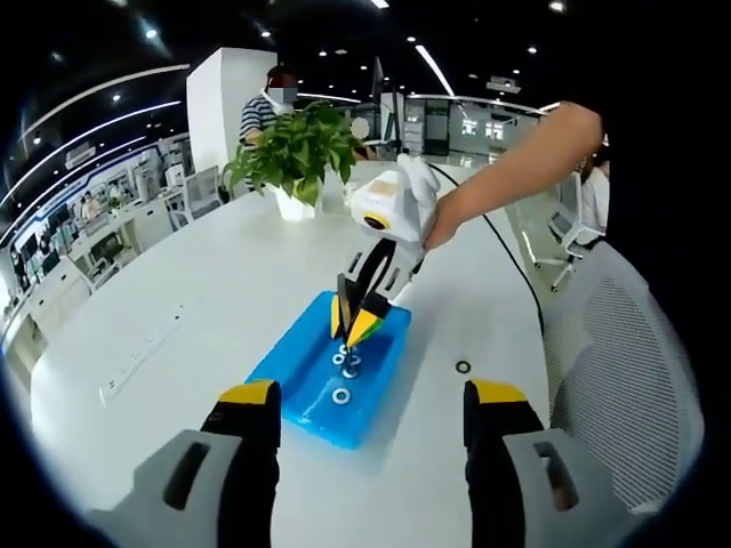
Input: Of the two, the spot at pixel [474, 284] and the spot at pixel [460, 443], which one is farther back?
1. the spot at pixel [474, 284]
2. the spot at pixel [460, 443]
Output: 1. the spot at pixel [474, 284]
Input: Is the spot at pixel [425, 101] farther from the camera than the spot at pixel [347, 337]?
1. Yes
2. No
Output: 1. Yes
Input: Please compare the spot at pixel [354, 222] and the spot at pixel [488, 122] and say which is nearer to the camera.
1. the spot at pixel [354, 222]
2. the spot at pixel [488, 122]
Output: 1. the spot at pixel [354, 222]
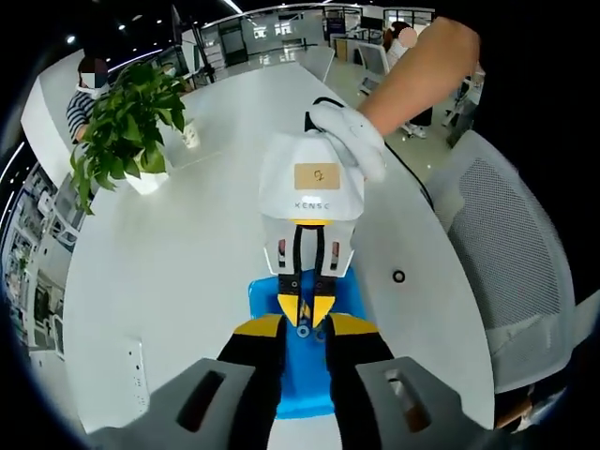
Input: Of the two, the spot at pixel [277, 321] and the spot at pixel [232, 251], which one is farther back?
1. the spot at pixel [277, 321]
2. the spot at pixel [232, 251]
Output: 2. the spot at pixel [232, 251]
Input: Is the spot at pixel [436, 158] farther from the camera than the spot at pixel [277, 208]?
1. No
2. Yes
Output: 2. Yes
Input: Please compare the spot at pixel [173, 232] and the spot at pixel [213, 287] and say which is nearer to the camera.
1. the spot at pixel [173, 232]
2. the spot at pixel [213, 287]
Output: 2. the spot at pixel [213, 287]
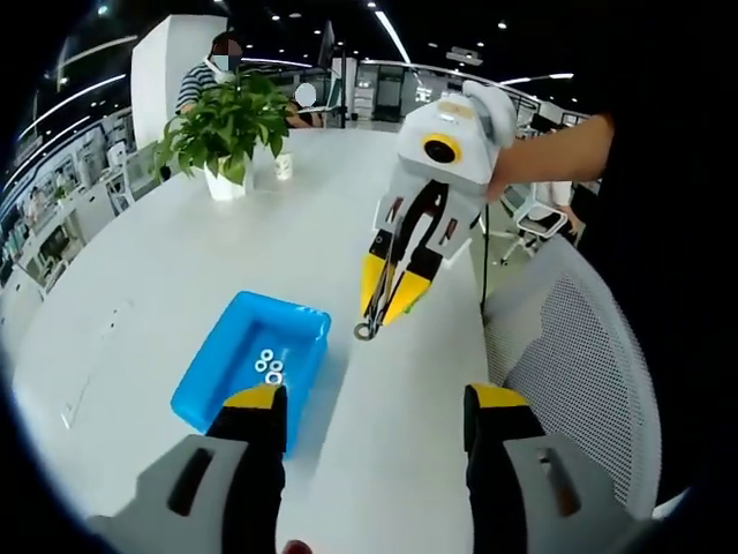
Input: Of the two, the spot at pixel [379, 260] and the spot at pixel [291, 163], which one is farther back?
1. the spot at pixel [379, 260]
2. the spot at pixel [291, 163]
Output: 2. the spot at pixel [291, 163]
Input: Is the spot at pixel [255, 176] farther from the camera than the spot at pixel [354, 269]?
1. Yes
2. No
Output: 1. Yes
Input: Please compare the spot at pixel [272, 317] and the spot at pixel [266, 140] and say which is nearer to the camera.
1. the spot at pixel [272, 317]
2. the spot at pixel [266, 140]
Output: 1. the spot at pixel [272, 317]
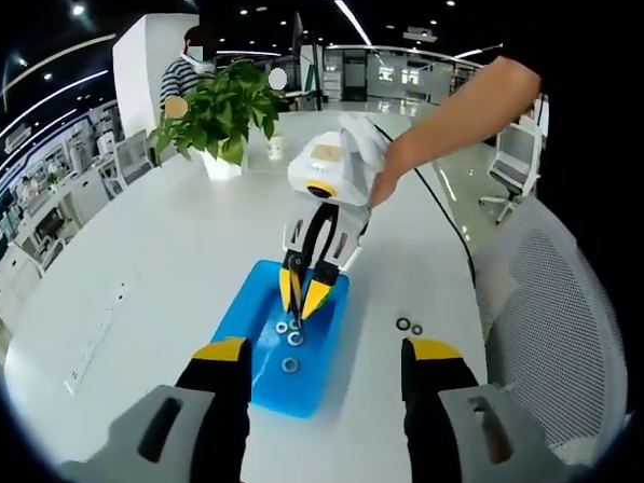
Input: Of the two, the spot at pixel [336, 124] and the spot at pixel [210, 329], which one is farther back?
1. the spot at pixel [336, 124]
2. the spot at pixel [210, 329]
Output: 1. the spot at pixel [336, 124]
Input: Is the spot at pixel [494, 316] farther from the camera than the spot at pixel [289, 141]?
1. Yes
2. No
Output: 2. No
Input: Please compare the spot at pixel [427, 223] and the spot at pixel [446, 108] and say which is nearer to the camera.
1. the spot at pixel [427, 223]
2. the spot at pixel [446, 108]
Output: 2. the spot at pixel [446, 108]
